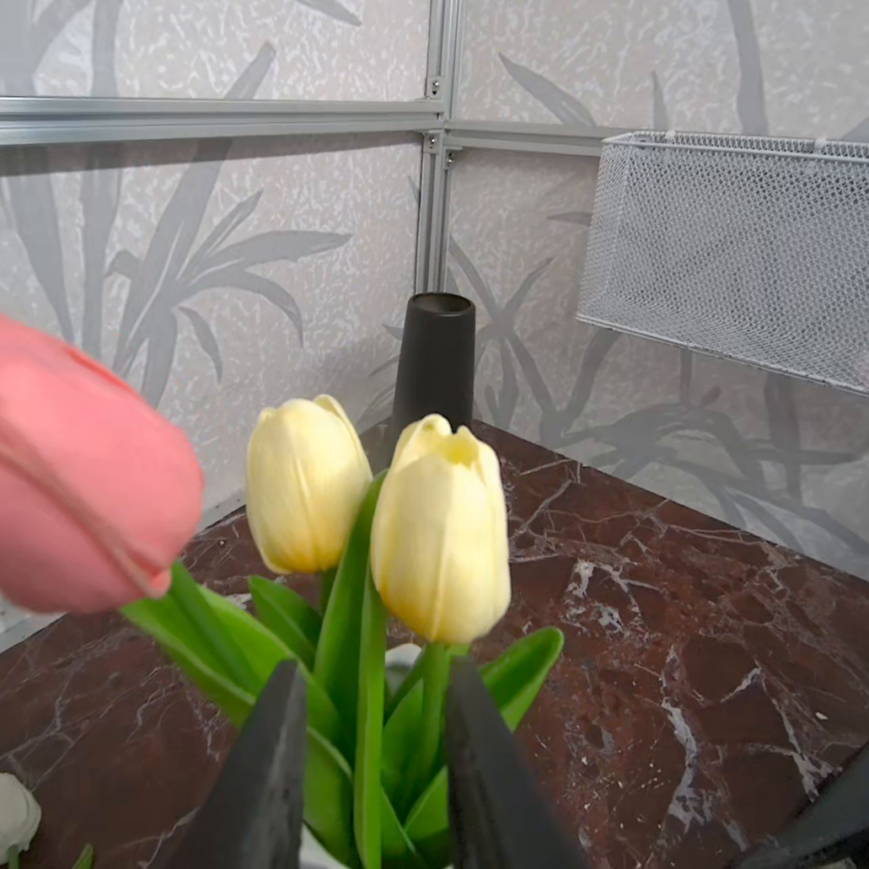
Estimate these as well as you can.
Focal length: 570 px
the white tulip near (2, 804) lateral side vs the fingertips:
left
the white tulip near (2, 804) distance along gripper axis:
14 cm
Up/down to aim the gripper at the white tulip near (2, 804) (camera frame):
down
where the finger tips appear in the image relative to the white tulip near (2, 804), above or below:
above
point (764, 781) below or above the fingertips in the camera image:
below
